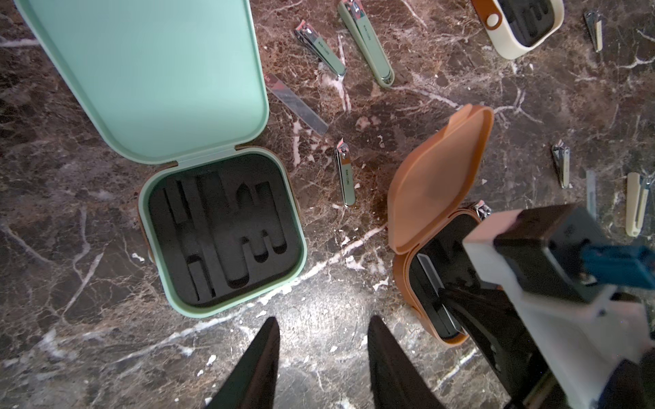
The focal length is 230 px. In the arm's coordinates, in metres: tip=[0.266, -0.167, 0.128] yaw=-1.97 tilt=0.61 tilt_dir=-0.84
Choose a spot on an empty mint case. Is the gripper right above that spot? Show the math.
Empty mint case: pixel (148, 70)
Where the gripper would land: (288, 273)
Error right in the picture ≈ -0.091 m
Error up in the picture ≈ 0.126 m
Picture right, in the arm's axes = (cos(yaw), sin(yaw)) = (cos(-1.97), sin(-1.97)) = (-0.389, -0.921)
Picture up, in the arm's axes = (-sin(yaw), cos(yaw)) = (0.921, -0.389)
Move = error right × picture right + error up × picture up = -0.091 × (-0.389, -0.921) + 0.126 × (0.921, -0.389) = (0.151, 0.035) m
Target = tip + move = (0.266, -0.167) + (0.151, 0.035) = (0.417, -0.132) m
Length of the move = √(0.151² + 0.035²) = 0.155 m
Lined up (within 0.02 m)? 0.155 ≥ 0.02, so no
